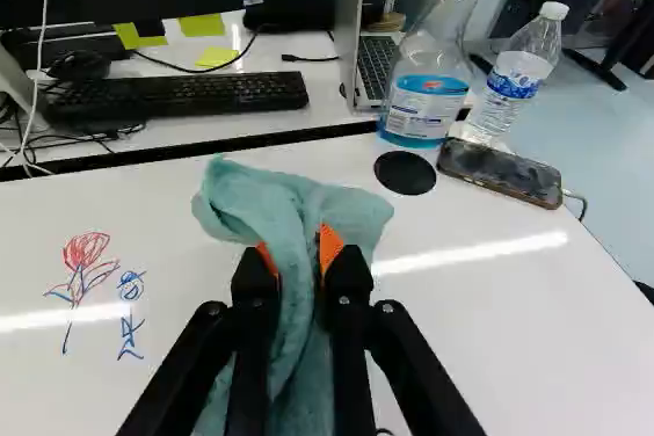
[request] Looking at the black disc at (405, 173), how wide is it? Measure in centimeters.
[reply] 9.0 cm.
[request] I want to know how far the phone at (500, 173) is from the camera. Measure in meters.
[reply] 0.398 m.
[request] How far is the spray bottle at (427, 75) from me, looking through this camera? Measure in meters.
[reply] 0.360 m.
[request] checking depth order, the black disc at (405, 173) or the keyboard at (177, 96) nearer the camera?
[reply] The black disc.
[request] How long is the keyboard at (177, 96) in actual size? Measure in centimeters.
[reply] 43.9 cm.
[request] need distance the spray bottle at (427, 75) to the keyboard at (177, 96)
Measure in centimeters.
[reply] 39.9 cm.
